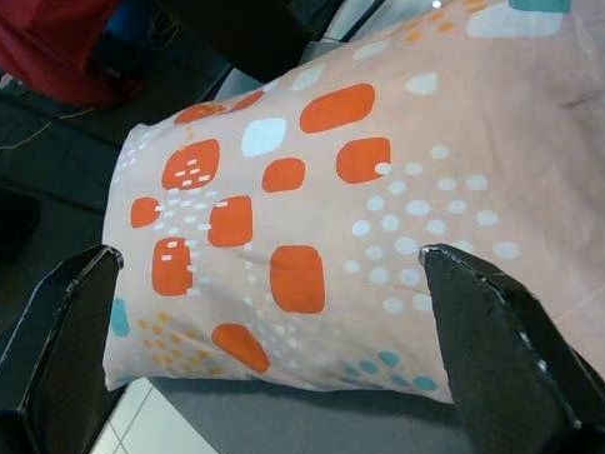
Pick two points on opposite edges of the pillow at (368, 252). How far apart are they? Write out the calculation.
Real size ≈ 35.5 cm
Opposite edges: (368, 40), (368, 387)
Apparent size = 387 - 40 = 347 px
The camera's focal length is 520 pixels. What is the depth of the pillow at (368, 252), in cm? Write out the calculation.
Depth = focal length × real size / apparent size = 520 × 35.5 / 347 = 53.2 cm
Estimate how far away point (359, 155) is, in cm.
47.1
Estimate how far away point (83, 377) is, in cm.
8.7
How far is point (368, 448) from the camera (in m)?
0.548
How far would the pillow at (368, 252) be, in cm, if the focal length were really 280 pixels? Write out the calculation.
Depth = focal length × real size / apparent size = 280 × 35.5 / 347 = 28.6 cm
